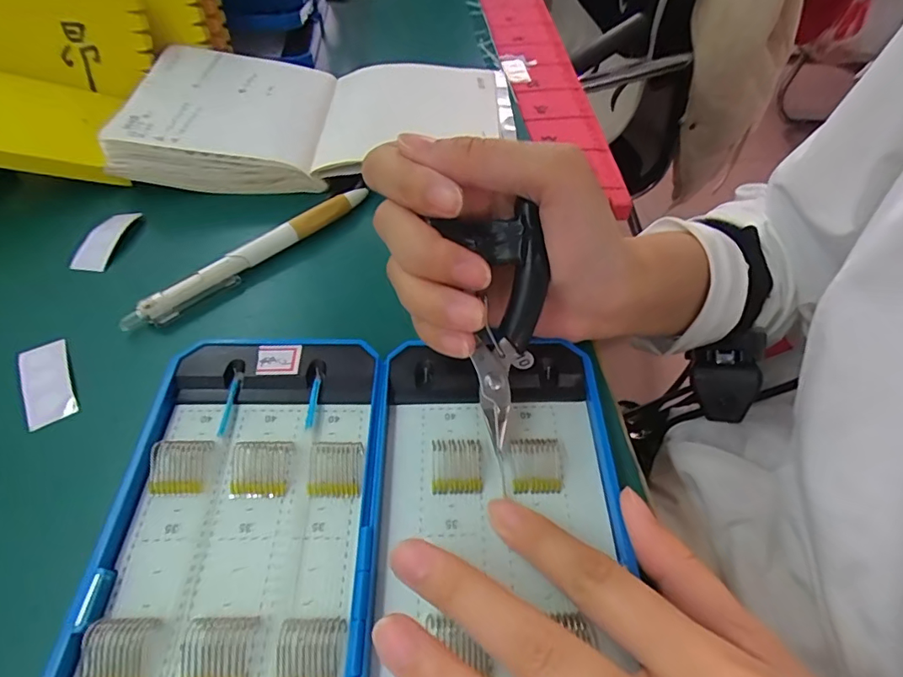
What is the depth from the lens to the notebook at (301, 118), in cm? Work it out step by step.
Opposite edges: (123, 106), (500, 136)
True size across the line of sight ~ 25.2 cm
Size in the image = sqrt((500 - 123)**2 + (136 - 106)**2) = 378 px
Focal length ~ 490 px
Distance from the camera = focal length * true size / size in the image = 490 * 25.2 / 378 = 32.7 cm
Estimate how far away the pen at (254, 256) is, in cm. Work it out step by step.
Opposite edges: (120, 329), (368, 194)
True size across the line of sight ~ 15.0 cm
Size in the image = sqrt((368 - 120)**2 + (329 - 194)**2) = 282 px
Distance from the camera = focal length * true size / size in the image = 490 * 15.0 / 282 = 26.1 cm
